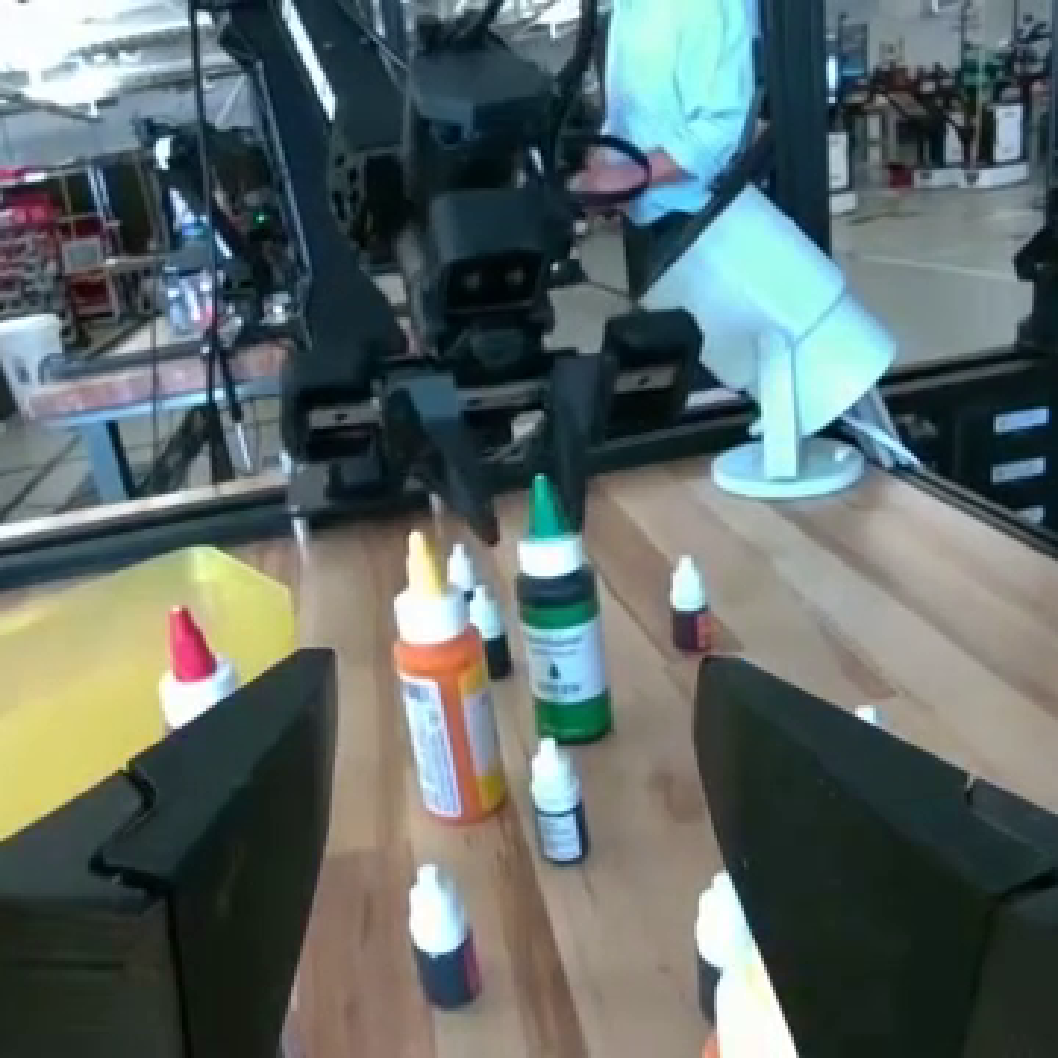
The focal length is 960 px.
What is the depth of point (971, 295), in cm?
347.6
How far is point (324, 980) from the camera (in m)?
0.325
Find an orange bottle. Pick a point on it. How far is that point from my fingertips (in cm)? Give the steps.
Where the fingertips would meet: pixel (536, 706), depth ≈ 11.0 cm
Orange bottle: pixel (436, 642), depth ≈ 36.4 cm
Forward = object depth − fingertip depth = 36.4 − 11.0 = 25.4 cm
Right of the fingertips ≈ -1.4 cm
Down from the fingertips ≈ 2.0 cm
Total distance = √(forward² + right² + down²) = √(25.4² + (-1.4)² + 2.0²) = 25.5 cm
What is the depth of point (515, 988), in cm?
30.8
